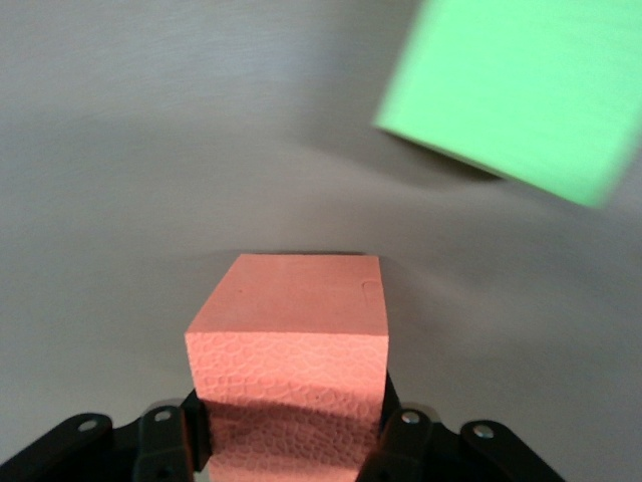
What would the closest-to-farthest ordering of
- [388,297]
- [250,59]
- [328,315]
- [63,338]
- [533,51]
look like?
[533,51] < [328,315] < [250,59] < [388,297] < [63,338]

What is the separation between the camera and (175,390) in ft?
0.67

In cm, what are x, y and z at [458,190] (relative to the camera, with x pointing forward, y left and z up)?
(16.2, -5.6, 2.3)

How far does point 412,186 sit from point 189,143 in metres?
0.10

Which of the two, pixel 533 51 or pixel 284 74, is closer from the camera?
pixel 533 51

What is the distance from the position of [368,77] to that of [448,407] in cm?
15.7

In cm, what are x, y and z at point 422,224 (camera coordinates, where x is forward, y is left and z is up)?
(16.8, -4.3, 0.9)

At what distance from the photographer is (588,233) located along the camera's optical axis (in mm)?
162

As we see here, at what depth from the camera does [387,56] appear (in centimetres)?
15.1

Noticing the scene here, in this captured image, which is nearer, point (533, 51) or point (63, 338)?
point (533, 51)

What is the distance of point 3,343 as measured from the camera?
0.679 feet

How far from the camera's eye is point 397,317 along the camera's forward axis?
18.1cm

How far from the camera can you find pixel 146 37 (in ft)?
0.52

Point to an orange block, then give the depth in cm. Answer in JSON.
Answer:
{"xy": [290, 351], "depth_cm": 11.1}

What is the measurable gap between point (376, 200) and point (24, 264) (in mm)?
176

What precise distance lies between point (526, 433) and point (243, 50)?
0.22 m

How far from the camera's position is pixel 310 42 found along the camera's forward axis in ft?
0.50

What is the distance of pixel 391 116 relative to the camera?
0.10 m
